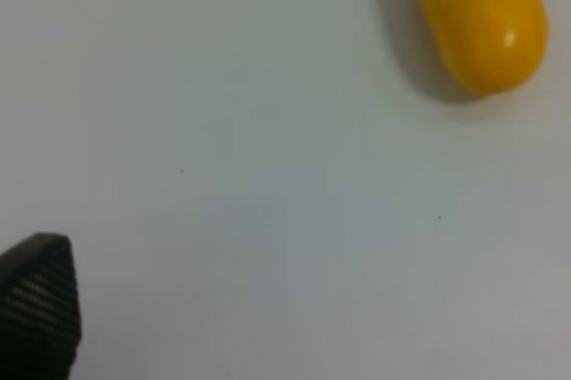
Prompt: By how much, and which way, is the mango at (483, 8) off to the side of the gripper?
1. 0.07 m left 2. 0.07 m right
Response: 2

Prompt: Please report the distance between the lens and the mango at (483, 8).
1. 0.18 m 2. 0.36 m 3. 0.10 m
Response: 2

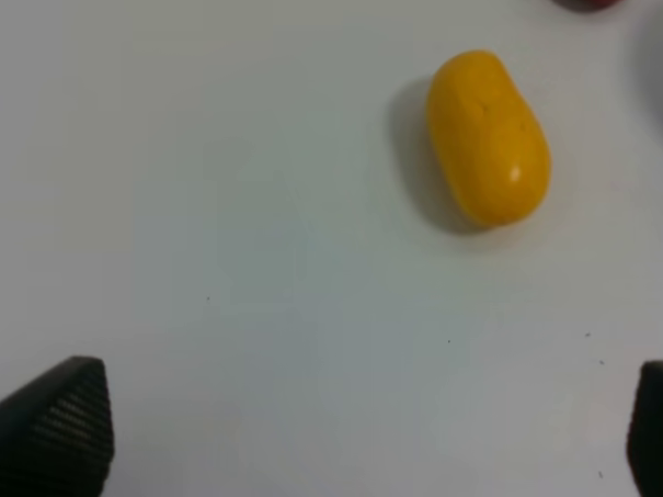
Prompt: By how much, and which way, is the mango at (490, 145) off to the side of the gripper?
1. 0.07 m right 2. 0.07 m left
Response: 1

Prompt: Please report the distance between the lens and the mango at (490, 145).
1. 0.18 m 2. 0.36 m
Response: 2

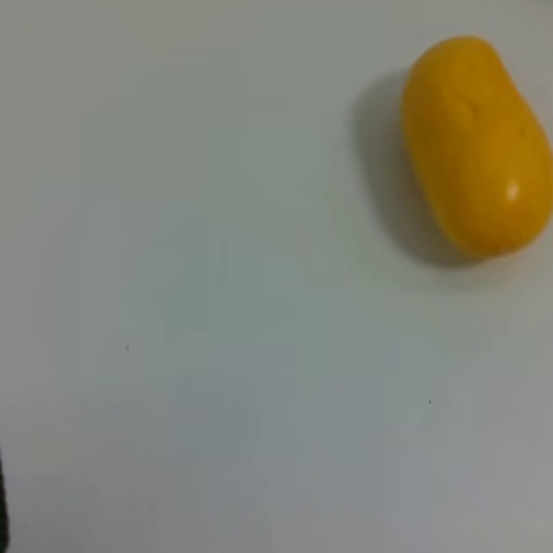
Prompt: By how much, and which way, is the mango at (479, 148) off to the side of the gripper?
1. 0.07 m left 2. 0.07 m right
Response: 2

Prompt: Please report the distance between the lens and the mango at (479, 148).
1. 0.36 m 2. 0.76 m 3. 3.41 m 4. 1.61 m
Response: 1

